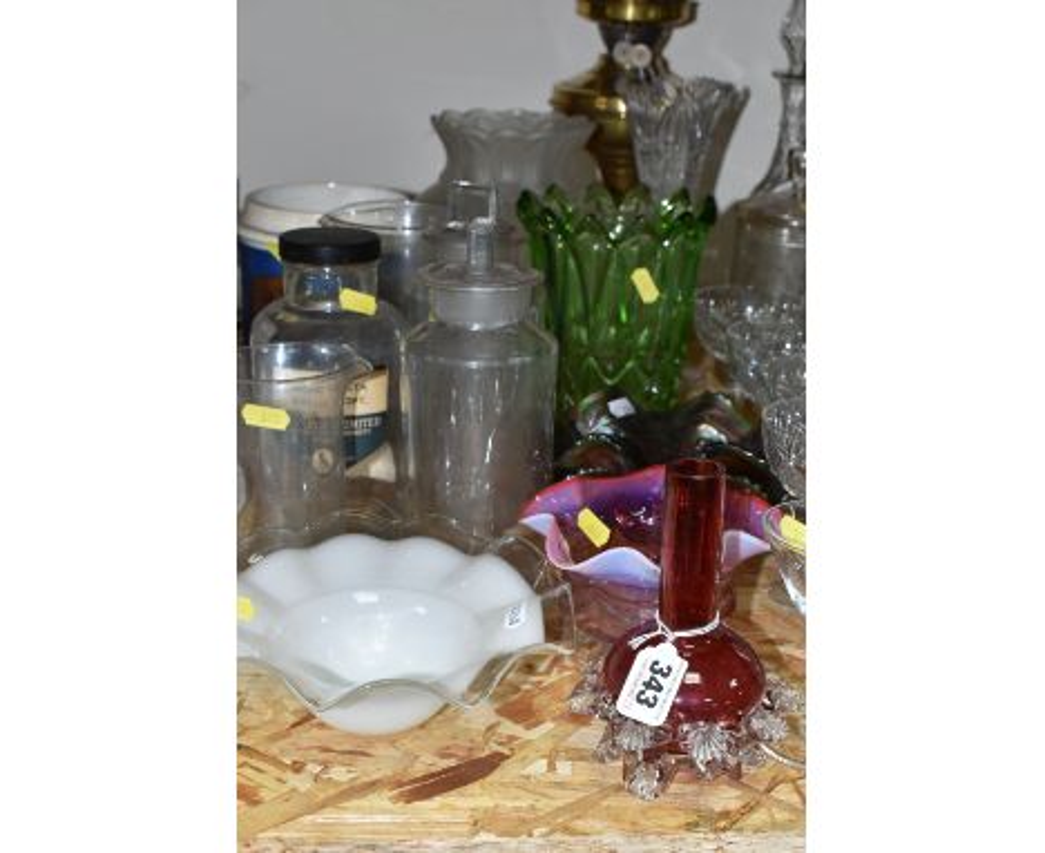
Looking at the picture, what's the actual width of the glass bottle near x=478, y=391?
0.4 feet.
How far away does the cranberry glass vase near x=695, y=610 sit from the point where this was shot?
4.9 feet.
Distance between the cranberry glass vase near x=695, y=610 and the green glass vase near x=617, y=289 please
1.9 feet.
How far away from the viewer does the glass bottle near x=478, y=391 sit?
5.8 feet.
